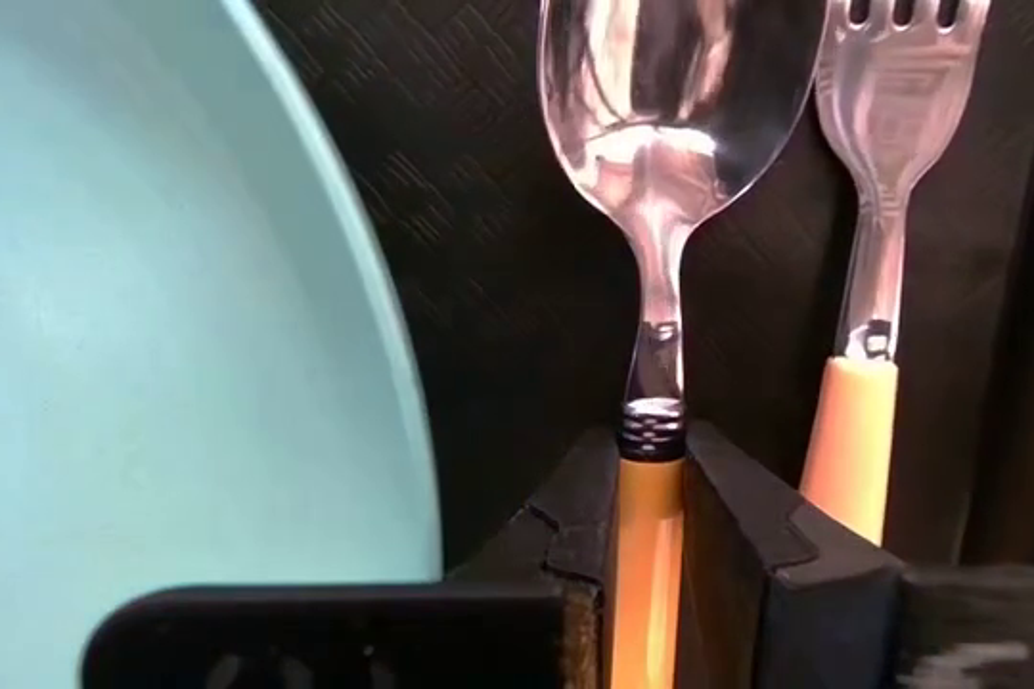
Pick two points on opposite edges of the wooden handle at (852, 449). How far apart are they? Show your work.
Physical span ~ 1.2 cm
Edge pixels: (811, 445), (889, 453)
Apparent span = sqrt((889 - 811)**2 + (453 - 445)**2) = 78 px
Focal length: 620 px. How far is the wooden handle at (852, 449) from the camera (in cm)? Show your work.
Depth = focal length * physical span / apparent span = 620 * 1.2 / 78 = 9.5 cm
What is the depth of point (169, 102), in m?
0.097
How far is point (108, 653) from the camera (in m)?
0.035
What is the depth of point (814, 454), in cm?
10.2
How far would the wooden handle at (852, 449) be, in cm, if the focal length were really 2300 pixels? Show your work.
Depth = focal length * physical span / apparent span = 2300 * 1.2 / 78 = 35.4 cm
